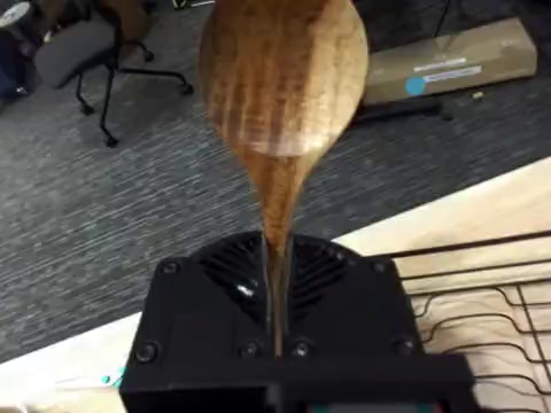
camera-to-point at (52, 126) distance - 2.7 metres
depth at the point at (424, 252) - 0.5 metres
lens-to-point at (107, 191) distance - 2.2 metres
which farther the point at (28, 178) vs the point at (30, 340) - The point at (28, 178)
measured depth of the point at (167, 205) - 2.0 metres
